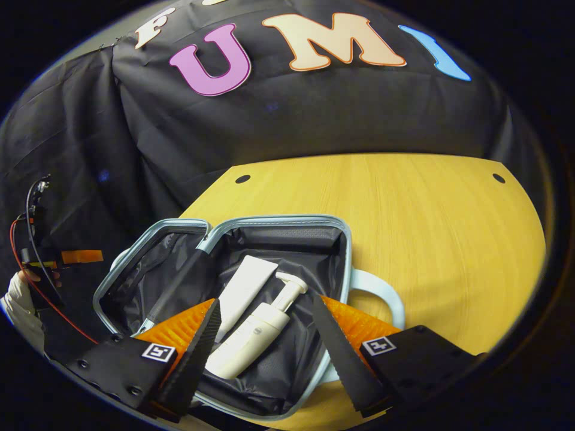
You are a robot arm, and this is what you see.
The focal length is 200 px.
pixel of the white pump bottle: [258, 329]
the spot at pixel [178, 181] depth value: 81.6 centimetres
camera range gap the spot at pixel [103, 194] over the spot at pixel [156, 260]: 15.4 centimetres
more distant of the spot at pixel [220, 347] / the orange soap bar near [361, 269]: not in the image
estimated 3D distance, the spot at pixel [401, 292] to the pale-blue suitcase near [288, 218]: 22.9 centimetres
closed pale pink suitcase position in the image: not in this picture
